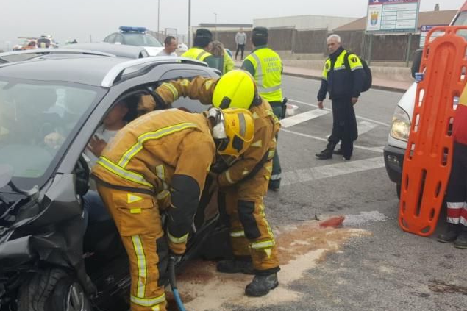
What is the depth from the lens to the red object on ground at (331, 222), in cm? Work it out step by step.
Edges: (319, 224), (344, 220)
Real size across the line of sight ≈ 26.0 cm
Size in pixels = sqrt((344 - 319)^2 + (224 - 220)^2) = 25 px
Focal length ≈ 530 px
Depth = focal length * real size / size in pixels = 530 * 26.0 / 25 = 551.2 cm
